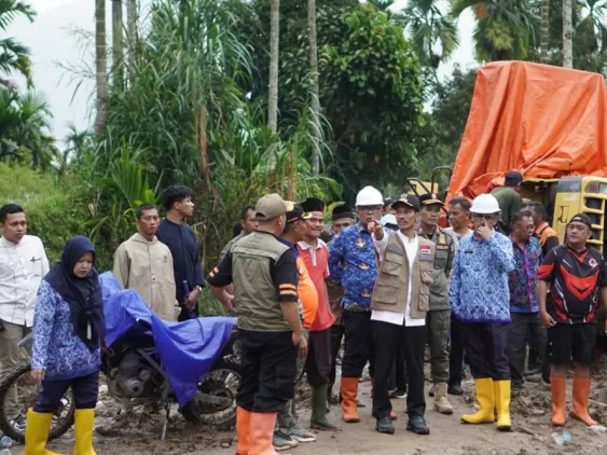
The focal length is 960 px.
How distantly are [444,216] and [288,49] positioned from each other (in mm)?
14866

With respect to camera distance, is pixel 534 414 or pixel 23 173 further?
pixel 23 173

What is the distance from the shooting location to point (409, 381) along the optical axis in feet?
25.1

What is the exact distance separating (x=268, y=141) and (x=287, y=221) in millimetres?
6475

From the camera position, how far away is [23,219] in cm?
773

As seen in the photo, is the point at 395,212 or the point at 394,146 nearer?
the point at 395,212

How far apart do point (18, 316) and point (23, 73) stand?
24.0 m

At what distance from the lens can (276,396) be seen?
21.4ft

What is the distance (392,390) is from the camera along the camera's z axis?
9.10 metres

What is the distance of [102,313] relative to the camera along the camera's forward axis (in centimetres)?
662

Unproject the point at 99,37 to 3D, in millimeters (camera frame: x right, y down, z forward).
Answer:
(-3436, -3212, 16383)

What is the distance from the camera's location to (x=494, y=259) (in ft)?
26.1

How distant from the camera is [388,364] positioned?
7.61 meters

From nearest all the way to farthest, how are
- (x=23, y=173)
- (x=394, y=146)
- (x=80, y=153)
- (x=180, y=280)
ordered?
(x=180, y=280) → (x=80, y=153) → (x=23, y=173) → (x=394, y=146)

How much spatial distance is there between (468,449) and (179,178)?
6.59 m

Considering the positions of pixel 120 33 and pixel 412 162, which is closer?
pixel 120 33

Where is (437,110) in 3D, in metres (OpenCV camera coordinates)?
(4.79, -4.20, 34.29)

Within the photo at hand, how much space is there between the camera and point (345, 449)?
7.12 meters

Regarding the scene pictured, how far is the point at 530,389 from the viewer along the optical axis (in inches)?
373

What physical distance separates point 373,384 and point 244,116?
20.4ft

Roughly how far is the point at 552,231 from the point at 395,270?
111 inches

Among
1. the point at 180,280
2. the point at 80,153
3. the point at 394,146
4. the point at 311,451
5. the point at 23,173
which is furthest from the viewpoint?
the point at 394,146

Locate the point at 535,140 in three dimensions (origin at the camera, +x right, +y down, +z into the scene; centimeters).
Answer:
(280, -105, 1148)
